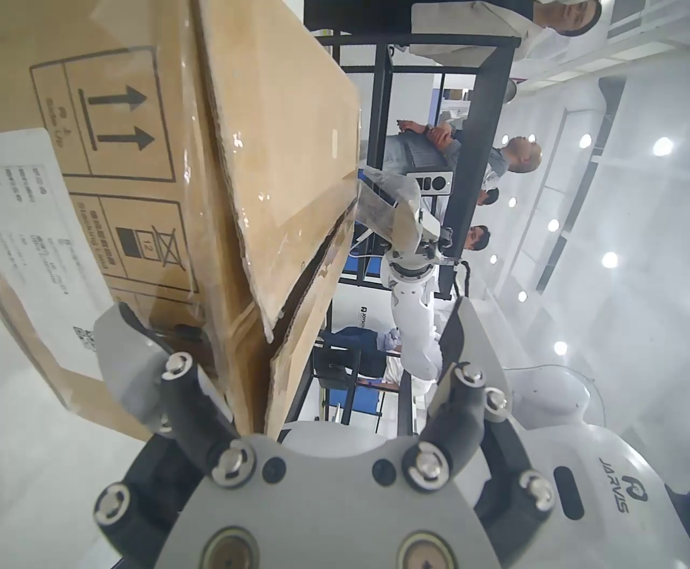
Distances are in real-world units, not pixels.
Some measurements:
As the crow flies, the spot at (584,494) to the spot at (537,321) is 609 centimetres.
The straight-line distance between the spot at (575,381) and the spot at (157,223) is 72 centimetres.
The 3D distance between the spot at (166,235) and the spot at (136,162) comes to 2 centimetres.
Looking through the camera, the spot at (166,235) is about 8 centimetres away.
The photo places the spot at (575,381) at a depth of 49 centimetres.
The spot at (562,67) lies at roughly 411 centimetres from the camera.
The spot at (136,162) sits 8 centimetres from the camera.
In this photo, of the spot at (537,321) and the spot at (157,223), the one closer to the camera is the spot at (157,223).
